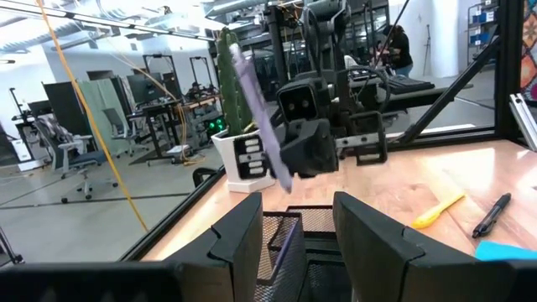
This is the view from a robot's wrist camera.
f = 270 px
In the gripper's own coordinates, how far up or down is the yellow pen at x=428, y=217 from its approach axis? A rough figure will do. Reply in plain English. The gripper's vertical error to the yellow pen at x=428, y=217, expressed in its own frame, is 18 cm down.
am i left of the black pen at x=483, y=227 Yep.
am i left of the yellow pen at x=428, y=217 Yep.
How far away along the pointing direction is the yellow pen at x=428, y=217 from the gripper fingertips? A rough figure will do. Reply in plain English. The gripper's remaining advance to be level with the yellow pen at x=428, y=217 is 26 cm.
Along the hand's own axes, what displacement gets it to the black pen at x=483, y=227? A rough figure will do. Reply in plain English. Using the gripper's own axes, the move from the fingertips to the black pen at x=483, y=227 is 27 cm right, 16 cm down and 21 cm forward.
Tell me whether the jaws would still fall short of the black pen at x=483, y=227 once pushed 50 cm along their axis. Nope.
